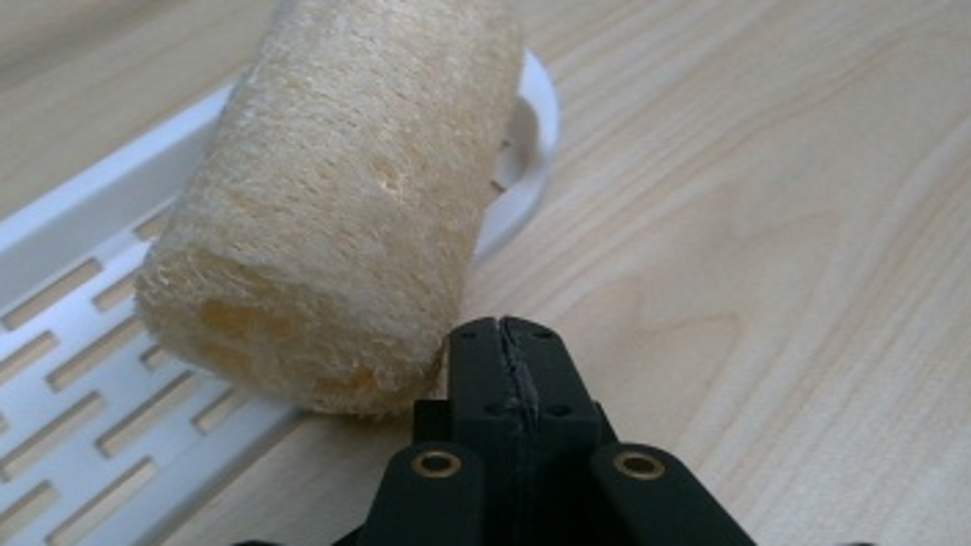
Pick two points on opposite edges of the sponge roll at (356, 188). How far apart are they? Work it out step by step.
Actual size ≈ 4.6 cm
Opposite edges: (213, 140), (477, 229)
Apparent size = sqrt((477 - 213)^2 + (229 - 140)^2) = 279 px
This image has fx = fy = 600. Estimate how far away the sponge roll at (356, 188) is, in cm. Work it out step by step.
Distance = focal length * actual size / apparent size = 600 * 4.6 / 279 = 9.9 cm
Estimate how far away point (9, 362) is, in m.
0.120
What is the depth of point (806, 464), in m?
0.121
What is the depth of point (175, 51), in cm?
15.8
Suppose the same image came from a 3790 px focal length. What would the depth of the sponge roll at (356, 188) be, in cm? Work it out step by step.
Distance = focal length * actual size / apparent size = 3790 * 4.6 / 279 = 62.5 cm
